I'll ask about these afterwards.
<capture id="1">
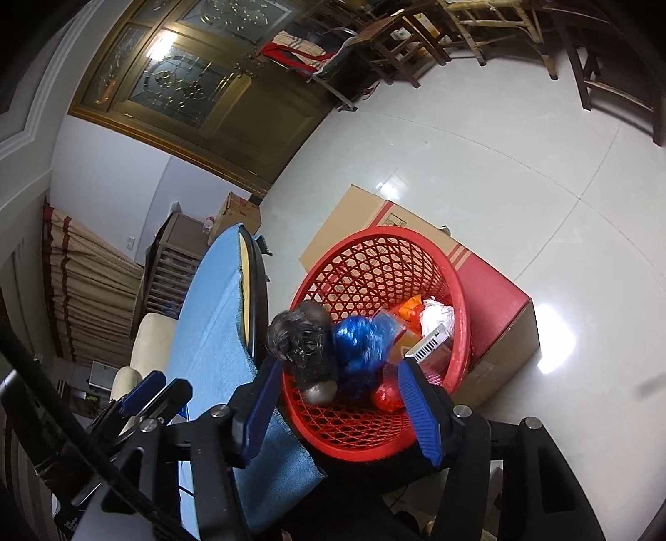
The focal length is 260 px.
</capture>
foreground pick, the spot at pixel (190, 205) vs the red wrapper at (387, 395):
The red wrapper at (387, 395).
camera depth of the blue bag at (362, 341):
282 mm.
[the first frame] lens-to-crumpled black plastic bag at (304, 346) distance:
287 mm.
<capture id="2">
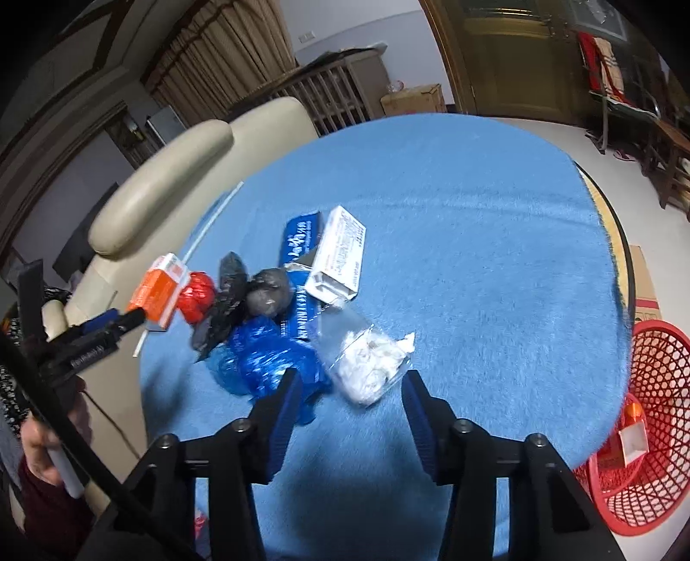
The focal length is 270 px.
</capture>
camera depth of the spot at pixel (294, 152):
663 mm.
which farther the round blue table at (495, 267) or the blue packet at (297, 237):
The blue packet.
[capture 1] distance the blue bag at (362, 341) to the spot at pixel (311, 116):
2626 mm.
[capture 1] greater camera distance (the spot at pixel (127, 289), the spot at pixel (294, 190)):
The spot at pixel (127, 289).
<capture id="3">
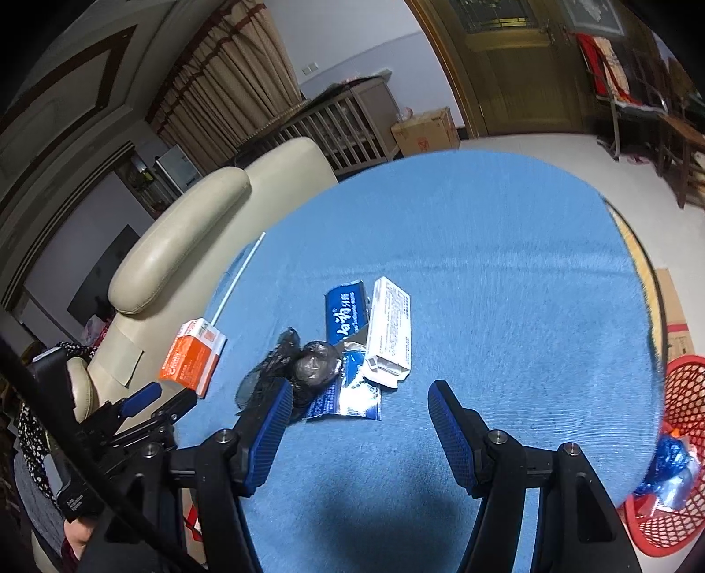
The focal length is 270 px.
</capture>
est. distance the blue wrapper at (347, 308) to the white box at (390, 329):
62 mm.
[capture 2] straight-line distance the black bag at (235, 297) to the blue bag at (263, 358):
67 mm.
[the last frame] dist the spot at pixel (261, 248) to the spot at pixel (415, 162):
447 mm.
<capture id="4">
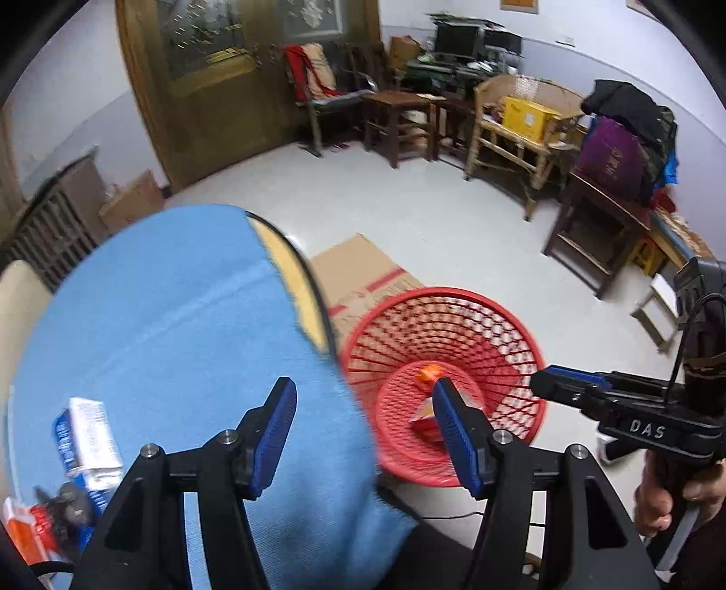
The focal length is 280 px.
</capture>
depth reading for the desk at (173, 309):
312 mm.
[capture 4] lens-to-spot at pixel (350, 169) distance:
1761 mm.
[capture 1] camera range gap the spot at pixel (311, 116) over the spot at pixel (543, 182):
1559 mm.
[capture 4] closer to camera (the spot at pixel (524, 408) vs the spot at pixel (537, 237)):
The spot at pixel (524, 408).
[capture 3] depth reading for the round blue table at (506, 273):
282 mm.
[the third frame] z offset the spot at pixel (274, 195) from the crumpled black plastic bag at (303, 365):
532 mm.
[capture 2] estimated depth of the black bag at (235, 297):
219 mm.
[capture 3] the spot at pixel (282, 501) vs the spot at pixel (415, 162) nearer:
The spot at pixel (282, 501).
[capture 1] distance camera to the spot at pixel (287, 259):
1672 mm.
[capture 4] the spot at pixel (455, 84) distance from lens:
1497 mm.
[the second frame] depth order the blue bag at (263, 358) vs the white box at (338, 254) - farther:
The white box.
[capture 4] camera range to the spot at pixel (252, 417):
85 mm.
